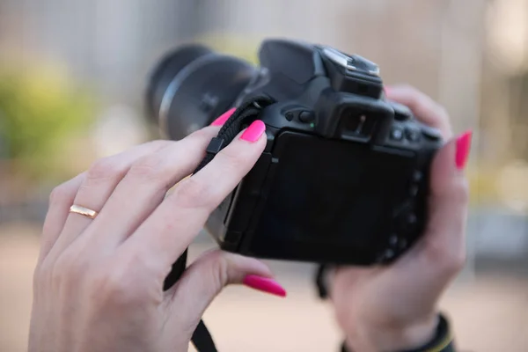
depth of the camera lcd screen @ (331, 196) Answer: approx. 46.5 centimeters
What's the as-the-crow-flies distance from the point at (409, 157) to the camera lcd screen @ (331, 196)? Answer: approx. 5.1 centimeters
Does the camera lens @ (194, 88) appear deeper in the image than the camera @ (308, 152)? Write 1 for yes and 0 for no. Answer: 1
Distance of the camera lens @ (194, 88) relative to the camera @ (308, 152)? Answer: approx. 10.1 centimeters
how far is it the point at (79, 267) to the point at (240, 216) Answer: approx. 9.5 centimeters
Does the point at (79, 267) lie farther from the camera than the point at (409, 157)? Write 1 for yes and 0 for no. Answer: 0
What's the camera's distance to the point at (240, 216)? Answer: approx. 43.0 centimeters
